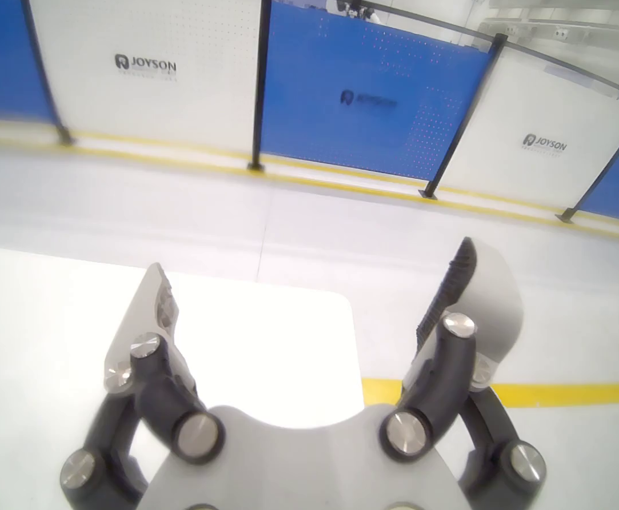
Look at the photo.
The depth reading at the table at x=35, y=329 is 0.36 m.
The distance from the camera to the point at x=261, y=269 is 1.37 m.
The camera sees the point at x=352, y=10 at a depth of 1.52 m.
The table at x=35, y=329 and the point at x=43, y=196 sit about 1.69 m from each other.
